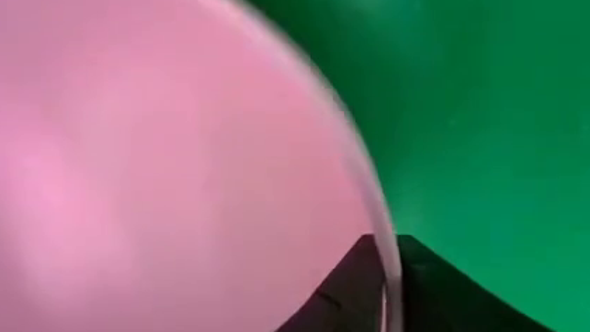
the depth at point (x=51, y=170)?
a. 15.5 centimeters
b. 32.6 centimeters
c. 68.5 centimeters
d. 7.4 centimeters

a

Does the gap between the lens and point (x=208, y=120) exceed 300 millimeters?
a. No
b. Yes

a

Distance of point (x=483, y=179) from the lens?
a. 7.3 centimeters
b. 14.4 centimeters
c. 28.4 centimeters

b

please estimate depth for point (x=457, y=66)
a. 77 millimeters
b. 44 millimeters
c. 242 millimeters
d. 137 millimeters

d

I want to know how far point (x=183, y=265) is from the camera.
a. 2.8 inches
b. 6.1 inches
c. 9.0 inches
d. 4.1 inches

b

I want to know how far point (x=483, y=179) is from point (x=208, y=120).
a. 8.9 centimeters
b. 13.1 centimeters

a

